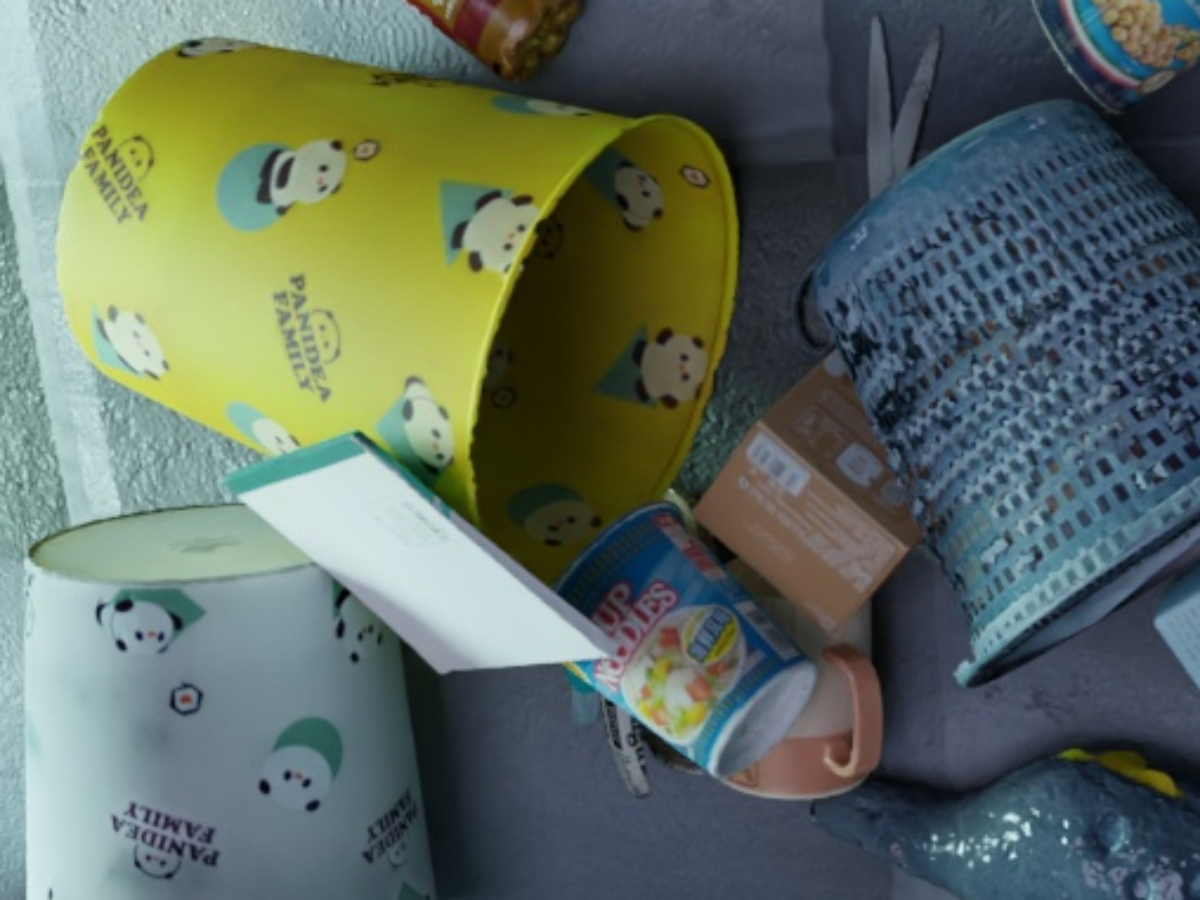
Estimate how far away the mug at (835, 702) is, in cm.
108.9
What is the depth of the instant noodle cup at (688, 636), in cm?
102.7
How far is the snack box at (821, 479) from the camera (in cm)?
104.6
